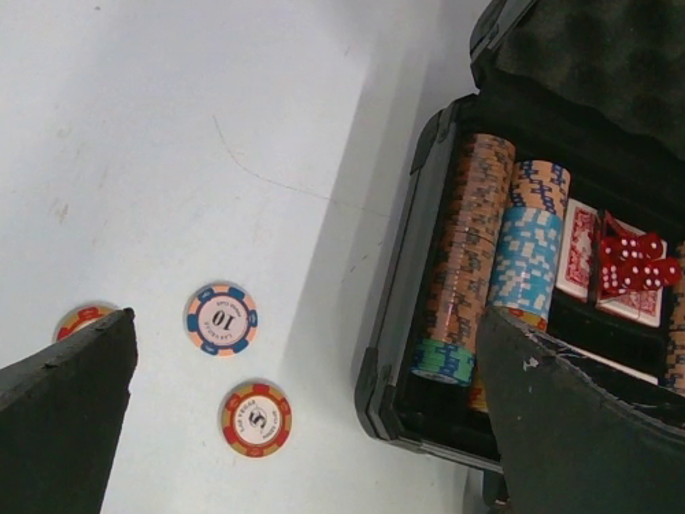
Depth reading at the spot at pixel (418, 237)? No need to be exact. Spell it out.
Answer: thirty-four centimetres
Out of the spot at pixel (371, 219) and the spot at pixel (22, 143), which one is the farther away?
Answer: the spot at pixel (371, 219)
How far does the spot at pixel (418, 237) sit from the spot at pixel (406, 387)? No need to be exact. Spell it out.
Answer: nine centimetres
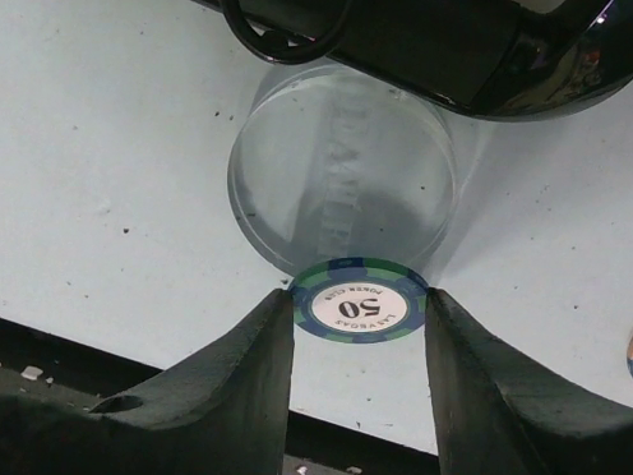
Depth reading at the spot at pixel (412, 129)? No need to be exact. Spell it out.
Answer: thirteen centimetres
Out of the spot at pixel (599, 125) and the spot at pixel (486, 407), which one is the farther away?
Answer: the spot at pixel (599, 125)
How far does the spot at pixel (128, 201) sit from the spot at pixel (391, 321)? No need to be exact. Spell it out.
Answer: eight centimetres
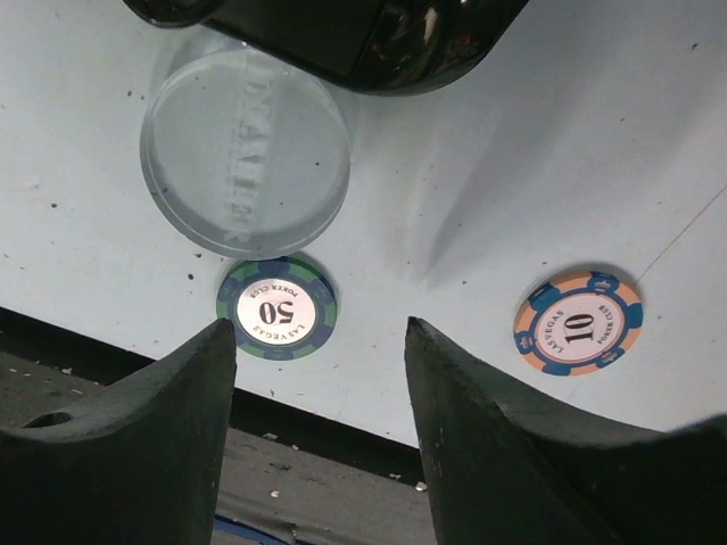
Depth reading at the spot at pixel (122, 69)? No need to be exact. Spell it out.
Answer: twelve centimetres
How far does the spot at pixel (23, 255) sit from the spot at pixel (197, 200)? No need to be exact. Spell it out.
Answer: seven centimetres
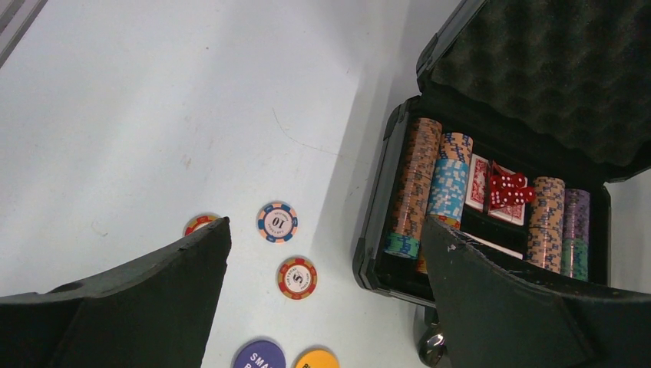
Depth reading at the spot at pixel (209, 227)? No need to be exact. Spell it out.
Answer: thirteen centimetres
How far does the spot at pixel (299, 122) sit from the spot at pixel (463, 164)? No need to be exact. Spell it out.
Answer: nineteen centimetres
